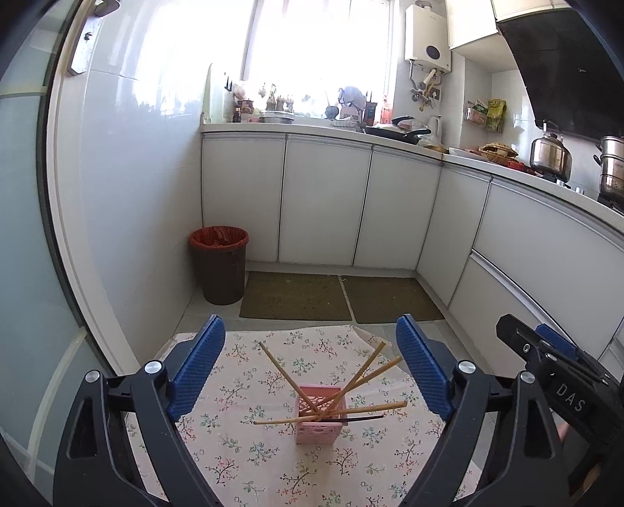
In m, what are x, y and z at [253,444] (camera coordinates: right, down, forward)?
(-0.101, 0.328, 0.310)

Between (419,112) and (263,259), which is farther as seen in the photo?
(419,112)

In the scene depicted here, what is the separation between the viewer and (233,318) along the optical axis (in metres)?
0.964

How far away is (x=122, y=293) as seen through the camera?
49.1 cm

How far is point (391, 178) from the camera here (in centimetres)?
109.9

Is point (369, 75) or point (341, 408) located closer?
point (341, 408)

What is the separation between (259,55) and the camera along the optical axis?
1.263m

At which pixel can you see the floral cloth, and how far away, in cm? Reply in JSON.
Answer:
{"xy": [242, 448], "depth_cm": 29.8}

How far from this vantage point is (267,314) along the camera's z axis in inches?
40.02

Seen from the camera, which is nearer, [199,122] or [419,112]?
[199,122]

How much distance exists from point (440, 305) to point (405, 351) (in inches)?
48.14

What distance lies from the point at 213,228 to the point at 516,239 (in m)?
1.274

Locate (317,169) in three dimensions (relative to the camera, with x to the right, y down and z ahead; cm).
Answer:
(2.5, -39.2, 106.2)

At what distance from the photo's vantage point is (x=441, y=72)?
119.6cm

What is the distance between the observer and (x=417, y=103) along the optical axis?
1.379 meters

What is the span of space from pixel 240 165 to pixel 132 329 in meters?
0.822

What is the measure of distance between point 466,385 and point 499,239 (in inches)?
36.12

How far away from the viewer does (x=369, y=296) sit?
1212mm
